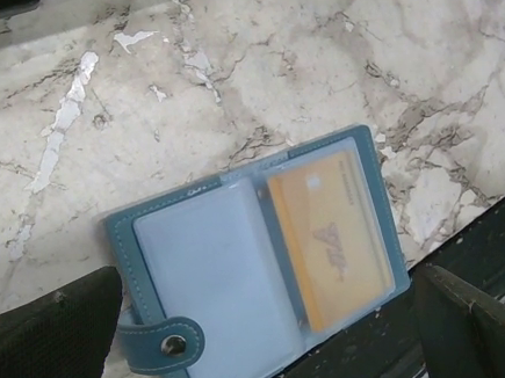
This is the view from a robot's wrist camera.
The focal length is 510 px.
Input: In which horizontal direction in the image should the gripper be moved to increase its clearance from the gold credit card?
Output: left
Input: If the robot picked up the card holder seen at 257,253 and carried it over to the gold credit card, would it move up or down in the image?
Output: up
